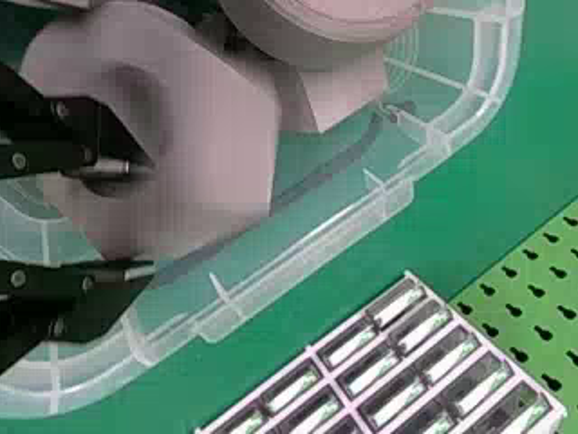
Q: Not the pixel distance, the real one: how far is the point at (560, 273) from the point at (378, 239)?
A: 36.6 cm
Q: From the camera's point of view, how much farther is the point at (378, 239) than the point at (47, 246)?
A: 21.7 cm
Q: Not the pixel distance, the real one: how far is the point at (271, 395) from the point at (438, 398)?
A: 18.6 cm
Q: Give the depth of the point at (270, 42) relative to the camera.
A: 16.1 cm
Q: camera-to-point at (438, 398) minus camera-to-point at (221, 281)?
A: 21.0 cm
Q: How far away does the point at (560, 273) sit from the point where this was shot?
A: 59.1 cm
Q: depth from camera for the point at (271, 395)
A: 45.3 cm
